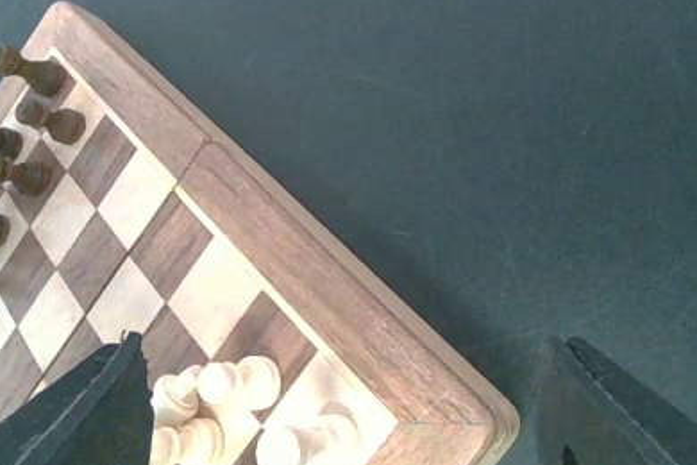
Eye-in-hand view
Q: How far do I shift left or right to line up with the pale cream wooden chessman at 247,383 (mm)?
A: Left 27 millimetres.
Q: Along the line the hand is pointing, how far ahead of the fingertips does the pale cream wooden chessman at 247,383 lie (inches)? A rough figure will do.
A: 3 inches.
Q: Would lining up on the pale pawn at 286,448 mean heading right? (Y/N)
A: N.
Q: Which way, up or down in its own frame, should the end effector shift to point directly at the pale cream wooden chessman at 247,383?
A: Down.
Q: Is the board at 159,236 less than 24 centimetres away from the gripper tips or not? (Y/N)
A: Y.
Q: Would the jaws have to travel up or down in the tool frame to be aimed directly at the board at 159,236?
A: Down.
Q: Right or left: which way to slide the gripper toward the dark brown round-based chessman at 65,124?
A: Left.
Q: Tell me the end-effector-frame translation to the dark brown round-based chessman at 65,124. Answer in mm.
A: Left 117 millimetres / down 55 millimetres / forward 199 millimetres.
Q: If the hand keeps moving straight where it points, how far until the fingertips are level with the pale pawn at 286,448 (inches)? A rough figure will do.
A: 2 inches.
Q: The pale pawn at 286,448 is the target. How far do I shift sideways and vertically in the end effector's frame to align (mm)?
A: Left 13 millimetres / down 78 millimetres.
